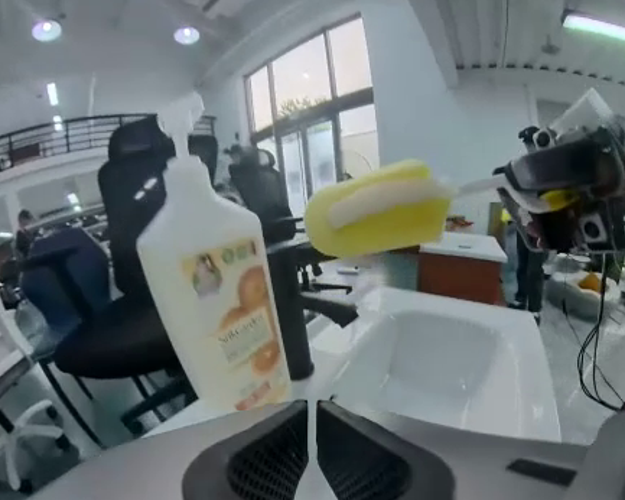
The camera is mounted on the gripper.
Query: If I'm looking through this camera, how far away is the surface at (420, 408)? Report lengths in centimetres. Just the number.
Result: 31
Query: Could you estimate how far the surface at (277, 91) is from the camera? Report lengths in centimetres. Just the number.
Result: 483
Query: How much farther than the surface at (410, 375) is the surface at (419, 122) from the camera? Report lengths in centimetres. Just the number.
Result: 267
Query: Estimate the camera's range to the surface at (261, 169). Report lengths in centimetres. Just the number.
Result: 150
Query: Can you estimate how far the surface at (477, 409) is from the surface at (419, 122)? Report lengths in centimetres. Just the number.
Result: 387
